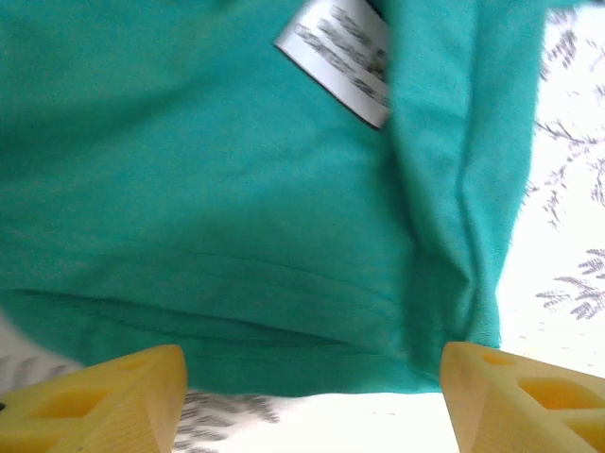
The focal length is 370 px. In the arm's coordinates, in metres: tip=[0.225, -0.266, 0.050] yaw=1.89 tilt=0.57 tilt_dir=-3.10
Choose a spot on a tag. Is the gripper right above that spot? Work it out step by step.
Tag: pixel (335, 38)
Spot straight below the gripper: (296, 337)
Gap right in the picture ~ 0.014 m
Gap up in the picture ~ 0.107 m
Picture right, in the arm's axes = (cos(yaw), sin(yaw)) = (cos(1.89), sin(1.89)) = (-0.314, 0.949)
Picture up, in the arm's axes = (-sin(yaw), cos(yaw)) = (-0.949, -0.314)
Move = gap right * picture right + gap up * picture up = 0.014 * (-0.314, 0.949) + 0.107 * (-0.949, -0.314) = (-0.106, -0.020) m
New position = tip + move = (0.225, -0.266) + (-0.106, -0.020) = (0.119, -0.286) m
Length of the move = sqrt((-0.106)**2 + (-0.020)**2) = 0.108 m
Lined up (within 0.02 m)? 0.108 >= 0.02, so no
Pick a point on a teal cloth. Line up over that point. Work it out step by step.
Teal cloth: pixel (198, 202)
Spot straight below the gripper: (296, 337)
Gap right in the picture ~ -0.032 m
Gap up in the picture ~ 0.045 m
Picture right, in the arm's axes = (cos(yaw), sin(yaw)) = (cos(1.89), sin(1.89)) = (-0.314, 0.949)
Picture up, in the arm's axes = (-sin(yaw), cos(yaw)) = (-0.949, -0.314)
Move = gap right * picture right + gap up * picture up = -0.032 * (-0.314, 0.949) + 0.045 * (-0.949, -0.314) = (-0.033, -0.044) m
New position = tip + move = (0.225, -0.266) + (-0.033, -0.044) = (0.192, -0.310) m
Length of the move = sqrt((-0.033)**2 + (-0.044)**2) = 0.055 m
Lined up before the move (within 0.02 m)? 0.055 >= 0.02, so no
